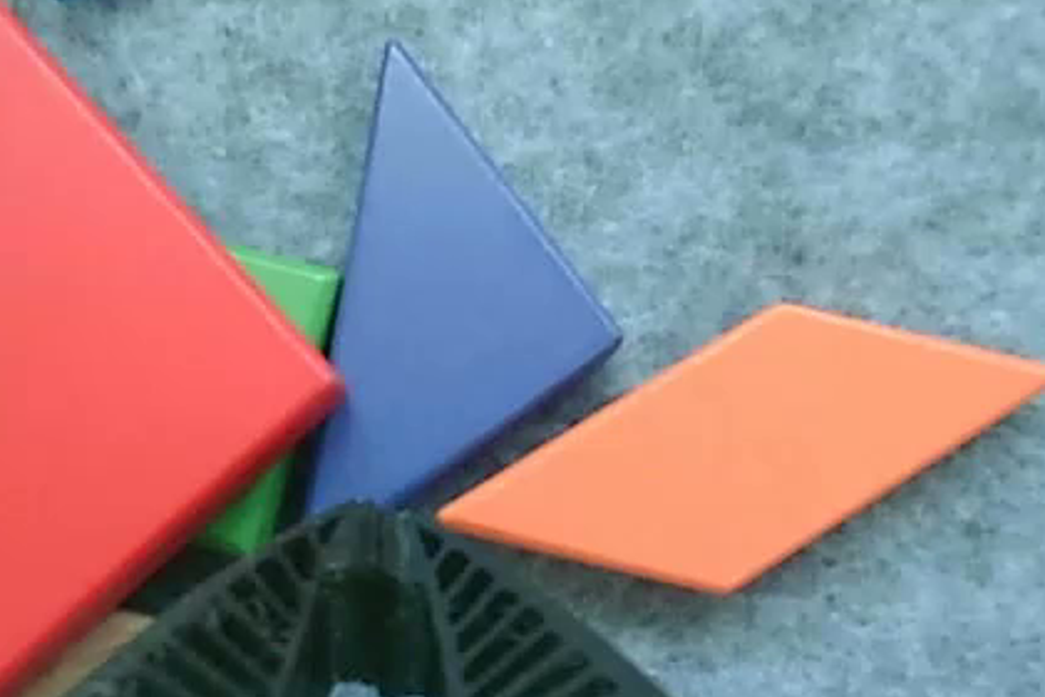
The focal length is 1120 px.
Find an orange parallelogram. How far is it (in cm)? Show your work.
Position in the image: (748, 447)
Opposite edges: (693, 356), (809, 541)
Apparent size = √((809 - 693)² + (541 - 356)²) = 218 px
Actual size ≈ 2.6 cm
Distance = focal length · actual size / apparent size = 1120 · 2.6 / 218 = 13.4 cm
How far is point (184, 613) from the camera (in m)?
0.10
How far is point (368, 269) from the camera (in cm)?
13.8
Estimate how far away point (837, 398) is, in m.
0.14
